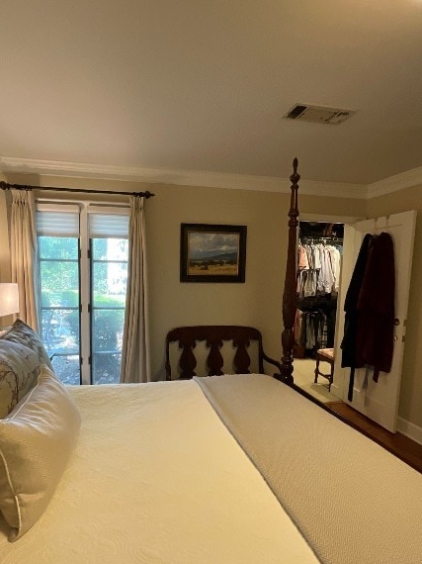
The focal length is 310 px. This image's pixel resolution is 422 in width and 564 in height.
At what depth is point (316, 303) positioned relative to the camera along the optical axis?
515cm

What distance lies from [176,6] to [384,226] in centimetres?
268

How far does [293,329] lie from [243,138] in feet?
4.57

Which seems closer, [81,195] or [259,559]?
[259,559]

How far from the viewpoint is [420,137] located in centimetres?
231

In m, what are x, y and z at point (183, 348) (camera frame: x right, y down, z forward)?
(-0.29, 0.69, 3.07)

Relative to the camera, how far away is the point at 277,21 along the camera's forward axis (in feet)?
4.15

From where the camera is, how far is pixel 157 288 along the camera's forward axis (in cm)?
304

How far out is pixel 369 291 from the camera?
3092 mm

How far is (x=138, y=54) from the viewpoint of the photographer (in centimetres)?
141

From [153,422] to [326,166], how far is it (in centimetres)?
256

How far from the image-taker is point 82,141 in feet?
7.54

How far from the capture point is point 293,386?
6.63ft

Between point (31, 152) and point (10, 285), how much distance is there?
3.77 feet

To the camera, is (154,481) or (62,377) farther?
(62,377)

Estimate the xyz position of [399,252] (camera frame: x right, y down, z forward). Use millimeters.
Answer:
(1681, -243, 2979)

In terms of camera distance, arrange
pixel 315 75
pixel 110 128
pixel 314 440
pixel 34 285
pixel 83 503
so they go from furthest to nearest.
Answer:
pixel 34 285 > pixel 110 128 > pixel 315 75 > pixel 314 440 > pixel 83 503

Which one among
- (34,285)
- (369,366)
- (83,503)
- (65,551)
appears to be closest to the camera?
(65,551)

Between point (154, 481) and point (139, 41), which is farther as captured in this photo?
point (139, 41)

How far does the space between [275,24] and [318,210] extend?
238 cm

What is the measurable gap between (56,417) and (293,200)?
1852 millimetres

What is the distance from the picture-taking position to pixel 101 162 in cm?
274

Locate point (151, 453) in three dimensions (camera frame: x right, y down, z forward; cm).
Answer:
(-23, 67, 115)
